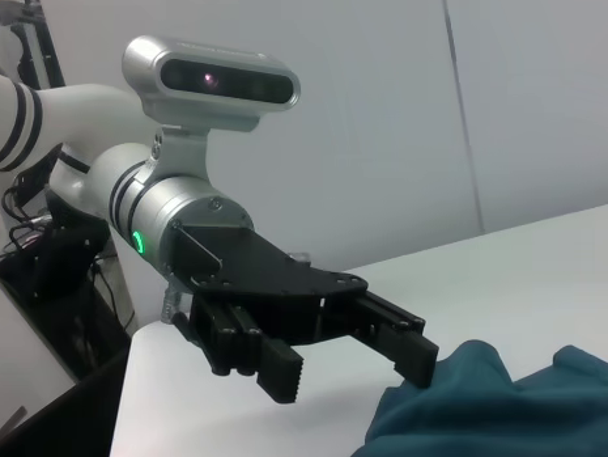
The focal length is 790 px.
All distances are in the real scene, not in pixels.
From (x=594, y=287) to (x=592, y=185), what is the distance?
272mm

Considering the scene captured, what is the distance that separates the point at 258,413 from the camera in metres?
0.567

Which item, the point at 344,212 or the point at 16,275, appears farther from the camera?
the point at 16,275

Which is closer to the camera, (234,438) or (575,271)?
(234,438)

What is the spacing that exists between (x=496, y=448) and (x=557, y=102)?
526mm

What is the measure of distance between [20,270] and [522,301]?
3.933 ft

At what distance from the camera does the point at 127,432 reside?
0.586m

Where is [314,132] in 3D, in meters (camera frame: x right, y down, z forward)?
(0.011, -0.103, 0.848)

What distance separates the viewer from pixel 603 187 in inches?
34.67

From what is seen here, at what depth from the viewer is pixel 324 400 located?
56.3cm

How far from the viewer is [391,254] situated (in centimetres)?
88.0

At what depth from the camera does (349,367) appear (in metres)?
0.601

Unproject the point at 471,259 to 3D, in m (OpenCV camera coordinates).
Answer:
(0.161, 0.030, 0.758)

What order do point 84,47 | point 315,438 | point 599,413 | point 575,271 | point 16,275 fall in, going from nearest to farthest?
point 599,413 → point 315,438 → point 575,271 → point 84,47 → point 16,275

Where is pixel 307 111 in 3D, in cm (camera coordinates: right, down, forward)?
(0.4, -12.4, 84.2)

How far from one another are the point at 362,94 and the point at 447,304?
0.275 meters

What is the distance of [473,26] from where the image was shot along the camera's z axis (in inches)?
32.88

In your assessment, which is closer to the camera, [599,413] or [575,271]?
[599,413]

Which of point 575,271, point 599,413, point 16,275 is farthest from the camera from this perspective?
point 16,275

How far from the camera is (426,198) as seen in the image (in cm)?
87.2

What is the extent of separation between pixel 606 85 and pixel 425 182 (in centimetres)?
22.2

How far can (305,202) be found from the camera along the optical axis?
863 mm

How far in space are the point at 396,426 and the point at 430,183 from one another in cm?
45.4
